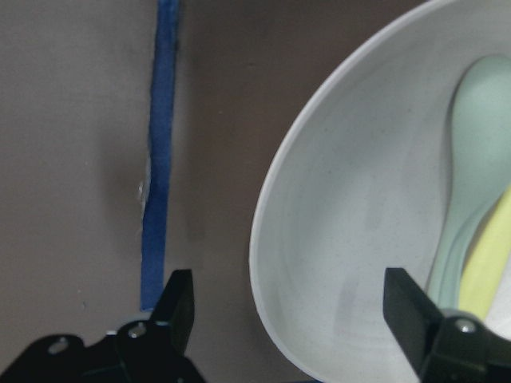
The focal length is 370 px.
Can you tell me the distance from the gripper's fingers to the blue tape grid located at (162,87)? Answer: 94 mm.
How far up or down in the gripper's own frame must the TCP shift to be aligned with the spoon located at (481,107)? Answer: 73 mm up.
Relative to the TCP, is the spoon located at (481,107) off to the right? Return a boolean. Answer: True
